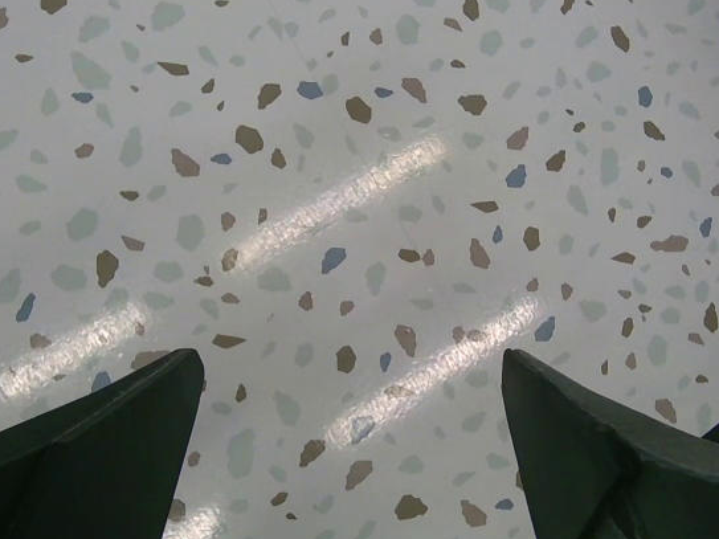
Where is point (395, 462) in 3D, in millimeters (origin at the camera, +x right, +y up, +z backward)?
(22, -117, -309)

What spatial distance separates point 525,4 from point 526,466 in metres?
0.337

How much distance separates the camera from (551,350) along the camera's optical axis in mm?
332

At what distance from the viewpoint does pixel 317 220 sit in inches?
12.45

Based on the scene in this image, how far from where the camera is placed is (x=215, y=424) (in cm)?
29.5

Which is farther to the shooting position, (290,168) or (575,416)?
(290,168)

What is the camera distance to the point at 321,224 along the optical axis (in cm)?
31.6

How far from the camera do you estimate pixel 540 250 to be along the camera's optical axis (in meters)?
0.338

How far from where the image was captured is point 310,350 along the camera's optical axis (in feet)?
1.010

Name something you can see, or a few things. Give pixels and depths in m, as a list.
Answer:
- table (343, 111): 0.326 m

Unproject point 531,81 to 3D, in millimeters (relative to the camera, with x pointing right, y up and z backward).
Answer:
(118, 129, -349)

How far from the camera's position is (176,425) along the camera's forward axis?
0.130 meters

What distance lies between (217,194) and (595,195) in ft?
0.817

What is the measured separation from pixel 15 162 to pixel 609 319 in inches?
14.81

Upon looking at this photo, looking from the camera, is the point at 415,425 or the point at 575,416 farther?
the point at 415,425

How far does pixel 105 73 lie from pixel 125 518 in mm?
279

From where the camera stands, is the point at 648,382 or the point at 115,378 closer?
the point at 115,378

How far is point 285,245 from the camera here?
0.312 metres
